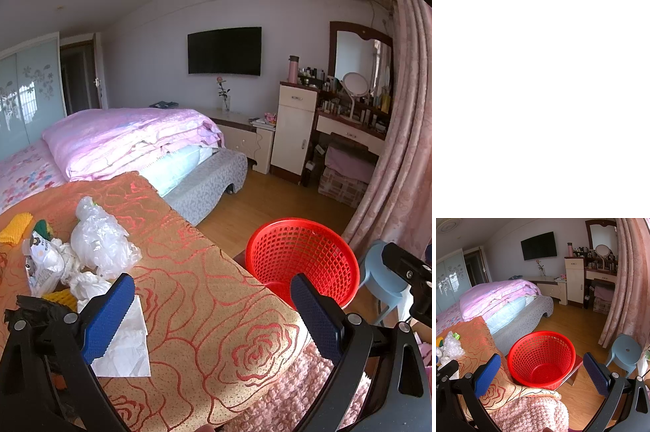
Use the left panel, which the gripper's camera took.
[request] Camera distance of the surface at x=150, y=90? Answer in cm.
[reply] The surface at x=150, y=90 sits about 257.2 cm away.
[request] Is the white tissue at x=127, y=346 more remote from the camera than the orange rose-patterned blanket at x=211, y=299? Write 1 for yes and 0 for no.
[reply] 0
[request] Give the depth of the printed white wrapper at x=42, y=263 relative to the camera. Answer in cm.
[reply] 15.3 cm.
